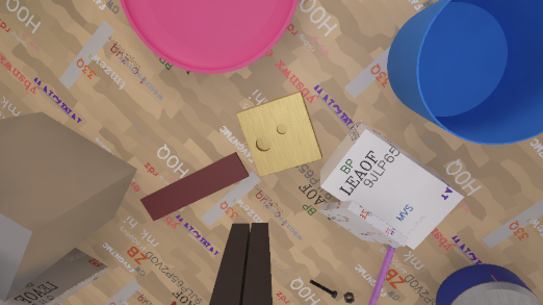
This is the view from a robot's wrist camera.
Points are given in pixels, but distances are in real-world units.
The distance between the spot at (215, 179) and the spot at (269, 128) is 7.9 cm.
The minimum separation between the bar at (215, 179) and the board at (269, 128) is 1.2 cm.
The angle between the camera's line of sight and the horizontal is 72°.
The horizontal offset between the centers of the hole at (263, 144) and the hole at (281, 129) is 2.3 cm.
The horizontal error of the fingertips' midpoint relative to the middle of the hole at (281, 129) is 1.1 cm.
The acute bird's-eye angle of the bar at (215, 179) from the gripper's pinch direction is 27°.
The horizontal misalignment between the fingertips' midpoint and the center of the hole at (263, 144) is 2.3 cm.
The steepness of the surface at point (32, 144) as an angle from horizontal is 90°.
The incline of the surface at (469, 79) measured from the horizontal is 0°.
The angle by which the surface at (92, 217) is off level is 90°.
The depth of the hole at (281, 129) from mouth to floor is 0.5 cm.
